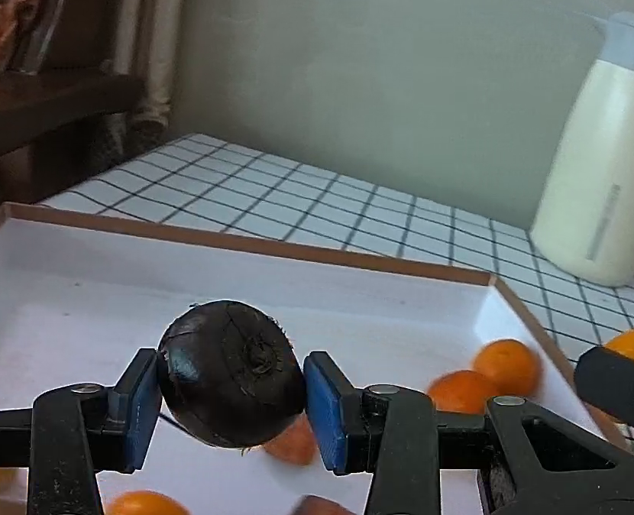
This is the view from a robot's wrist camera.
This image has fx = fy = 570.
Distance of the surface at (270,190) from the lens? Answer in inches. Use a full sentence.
From the viewpoint of this photo, the surface at (270,190) is 22.9 inches away.
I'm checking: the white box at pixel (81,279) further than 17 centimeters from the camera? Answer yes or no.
yes
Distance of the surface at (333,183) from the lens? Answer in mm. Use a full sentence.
In camera coordinates, the surface at (333,183) has a depth of 645 millimeters.
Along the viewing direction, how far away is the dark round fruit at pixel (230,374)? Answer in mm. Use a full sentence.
The dark round fruit at pixel (230,374) sits 134 millimeters from the camera.
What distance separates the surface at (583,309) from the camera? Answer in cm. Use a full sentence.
Looking through the camera, the surface at (583,309) is about 49.0 centimeters away.
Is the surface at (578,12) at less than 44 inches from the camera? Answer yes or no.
yes
